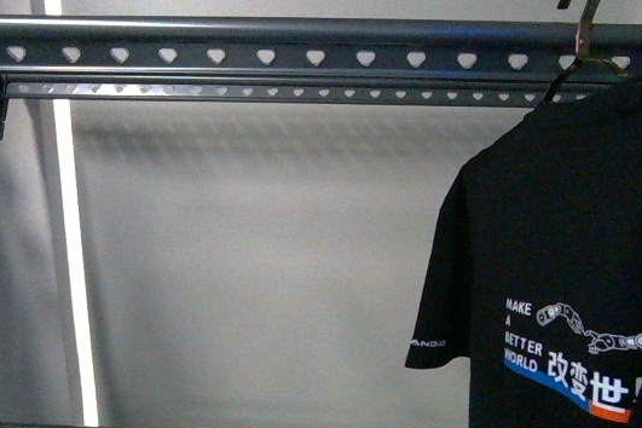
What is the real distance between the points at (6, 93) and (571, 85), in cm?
112.5
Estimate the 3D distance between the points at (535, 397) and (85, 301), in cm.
129.9
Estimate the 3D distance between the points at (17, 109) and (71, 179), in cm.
37.5
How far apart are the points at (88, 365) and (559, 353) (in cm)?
139.6
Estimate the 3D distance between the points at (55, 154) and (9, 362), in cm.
61.0
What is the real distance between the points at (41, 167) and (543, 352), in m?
1.222
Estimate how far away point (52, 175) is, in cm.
127.3
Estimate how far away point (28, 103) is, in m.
1.088
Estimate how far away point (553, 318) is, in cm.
49.4
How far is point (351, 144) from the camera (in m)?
1.287
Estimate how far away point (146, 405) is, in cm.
127.3
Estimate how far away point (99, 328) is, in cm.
135.8
